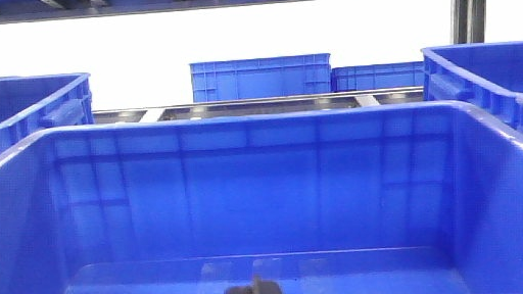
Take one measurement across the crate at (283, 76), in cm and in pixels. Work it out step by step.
Physical size ≈ 41.8 cm
Edge pixels: (192, 83), (329, 73)
Size in the image = √((329 - 192)² + (83 - 73)²) = 137 px
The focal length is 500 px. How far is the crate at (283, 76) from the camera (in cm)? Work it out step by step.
Depth = focal length × physical size / size in the image = 500 × 41.8 / 137 = 152.6 cm
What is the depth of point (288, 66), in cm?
153.5
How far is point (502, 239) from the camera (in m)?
0.406
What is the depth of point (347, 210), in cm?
53.3
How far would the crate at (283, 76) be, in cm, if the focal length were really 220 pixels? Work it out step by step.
Depth = focal length × physical size / size in the image = 220 × 41.8 / 137 = 67.1 cm
